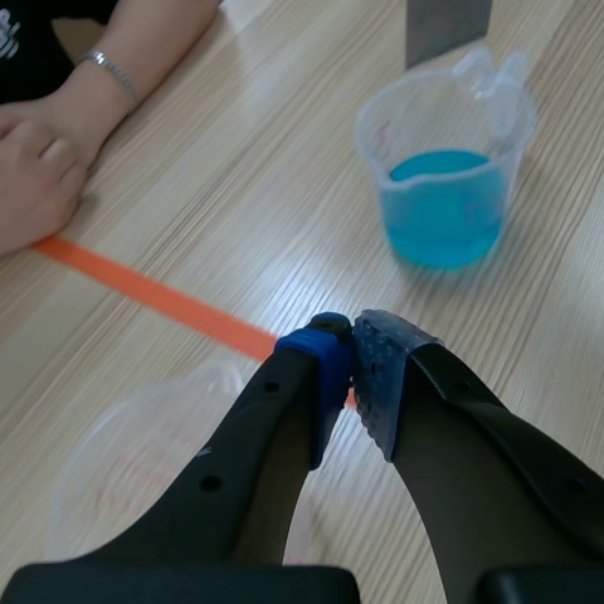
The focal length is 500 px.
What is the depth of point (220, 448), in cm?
7.5
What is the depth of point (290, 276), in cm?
33.6
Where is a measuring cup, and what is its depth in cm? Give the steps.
Pixel: (442, 135)
Edges: (431, 71), (490, 248)
Size in the image = sqrt((490 - 431)^2 + (248 - 71)^2) = 187 px
Real size ≈ 10.9 cm
Depth = focal length * real size / size in the image = 500 * 10.9 / 187 = 29.1 cm
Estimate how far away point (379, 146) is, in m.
0.303
